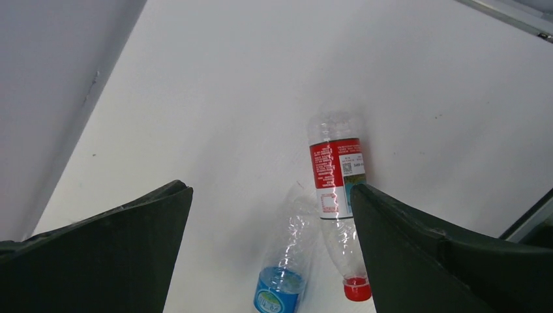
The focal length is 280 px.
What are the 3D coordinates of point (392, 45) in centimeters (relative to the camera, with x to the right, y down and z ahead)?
(15.1, -13.9, 35.6)

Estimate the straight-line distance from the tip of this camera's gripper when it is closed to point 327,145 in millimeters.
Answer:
190

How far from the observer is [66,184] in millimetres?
651

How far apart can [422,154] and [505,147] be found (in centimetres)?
8.2

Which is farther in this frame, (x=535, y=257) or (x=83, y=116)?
(x=83, y=116)

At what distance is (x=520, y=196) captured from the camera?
11.77 inches

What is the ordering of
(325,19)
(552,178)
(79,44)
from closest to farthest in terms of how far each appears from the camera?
1. (552,178)
2. (325,19)
3. (79,44)

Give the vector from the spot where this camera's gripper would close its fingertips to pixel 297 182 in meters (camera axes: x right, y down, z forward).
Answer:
(0.036, 0.021, 0.257)

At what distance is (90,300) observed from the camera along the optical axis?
70 millimetres

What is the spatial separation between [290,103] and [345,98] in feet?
0.262

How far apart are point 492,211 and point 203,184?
401mm

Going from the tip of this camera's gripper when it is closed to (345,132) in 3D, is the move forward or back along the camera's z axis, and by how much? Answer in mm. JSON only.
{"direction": "forward", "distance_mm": 178}

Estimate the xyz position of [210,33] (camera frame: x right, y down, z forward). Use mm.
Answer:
(-109, -209, 481)

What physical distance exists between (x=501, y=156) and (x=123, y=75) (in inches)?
25.35

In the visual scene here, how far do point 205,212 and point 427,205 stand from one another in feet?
1.094

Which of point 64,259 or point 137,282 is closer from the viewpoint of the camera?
point 64,259

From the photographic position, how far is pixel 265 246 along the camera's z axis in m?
0.427

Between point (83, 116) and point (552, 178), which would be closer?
point (552, 178)

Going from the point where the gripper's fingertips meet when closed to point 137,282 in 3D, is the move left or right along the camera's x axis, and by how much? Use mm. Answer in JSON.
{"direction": "left", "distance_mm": 44}

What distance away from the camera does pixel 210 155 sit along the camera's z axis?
18.65 inches

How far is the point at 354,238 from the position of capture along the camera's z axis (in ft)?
1.037

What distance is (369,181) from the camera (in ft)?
1.198

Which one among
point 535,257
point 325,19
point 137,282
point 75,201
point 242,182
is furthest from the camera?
point 75,201

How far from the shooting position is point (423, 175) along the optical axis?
1.110 feet

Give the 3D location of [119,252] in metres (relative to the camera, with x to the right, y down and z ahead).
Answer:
(-0.046, 0.029, 0.082)

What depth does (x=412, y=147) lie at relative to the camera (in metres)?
0.344

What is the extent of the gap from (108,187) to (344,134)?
0.510 meters
